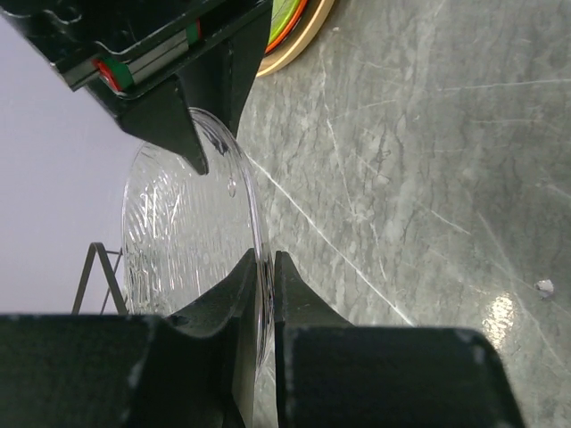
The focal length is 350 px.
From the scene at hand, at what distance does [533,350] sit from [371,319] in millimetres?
108

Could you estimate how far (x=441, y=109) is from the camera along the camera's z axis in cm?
24.4

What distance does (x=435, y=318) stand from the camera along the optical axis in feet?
0.788

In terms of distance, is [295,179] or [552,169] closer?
[552,169]

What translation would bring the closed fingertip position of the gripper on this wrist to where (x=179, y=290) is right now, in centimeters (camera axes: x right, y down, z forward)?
(-5.2, 2.3, 4.4)

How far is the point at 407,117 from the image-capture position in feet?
0.861

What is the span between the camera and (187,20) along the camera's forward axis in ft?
0.305

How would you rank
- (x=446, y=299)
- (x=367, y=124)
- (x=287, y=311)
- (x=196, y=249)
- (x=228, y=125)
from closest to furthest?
1. (x=287, y=311)
2. (x=228, y=125)
3. (x=196, y=249)
4. (x=446, y=299)
5. (x=367, y=124)

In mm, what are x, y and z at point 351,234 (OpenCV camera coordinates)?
(57, 15, 294)

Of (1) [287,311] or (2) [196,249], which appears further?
(2) [196,249]

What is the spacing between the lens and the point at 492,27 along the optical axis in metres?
0.222

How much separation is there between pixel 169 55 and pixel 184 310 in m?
0.071

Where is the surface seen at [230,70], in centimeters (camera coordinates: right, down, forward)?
(-1.9, -5.3, 12.6)

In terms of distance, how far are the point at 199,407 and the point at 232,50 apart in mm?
107

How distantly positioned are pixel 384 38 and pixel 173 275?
0.794 ft

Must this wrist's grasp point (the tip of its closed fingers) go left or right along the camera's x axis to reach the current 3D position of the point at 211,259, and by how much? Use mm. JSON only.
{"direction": "left", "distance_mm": 31}

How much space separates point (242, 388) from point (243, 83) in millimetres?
109

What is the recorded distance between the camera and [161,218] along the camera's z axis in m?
0.201

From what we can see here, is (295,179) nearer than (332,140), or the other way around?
(332,140)

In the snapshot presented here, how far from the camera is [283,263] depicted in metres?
0.123

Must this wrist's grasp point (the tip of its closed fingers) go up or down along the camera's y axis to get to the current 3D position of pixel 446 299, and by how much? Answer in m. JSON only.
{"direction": "down", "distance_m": 0.039}

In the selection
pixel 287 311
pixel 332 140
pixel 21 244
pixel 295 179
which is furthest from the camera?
pixel 21 244

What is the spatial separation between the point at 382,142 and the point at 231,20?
0.195 metres

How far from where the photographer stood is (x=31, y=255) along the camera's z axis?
0.585m

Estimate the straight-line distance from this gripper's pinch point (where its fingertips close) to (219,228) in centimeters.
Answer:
4.0

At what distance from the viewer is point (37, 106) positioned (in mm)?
535

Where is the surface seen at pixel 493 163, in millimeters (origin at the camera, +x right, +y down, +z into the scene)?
(132, -33, 218)
